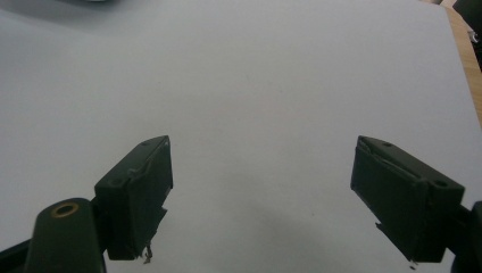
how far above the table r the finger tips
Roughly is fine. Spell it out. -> four centimetres
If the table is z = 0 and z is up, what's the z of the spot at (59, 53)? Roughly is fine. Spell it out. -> zero centimetres
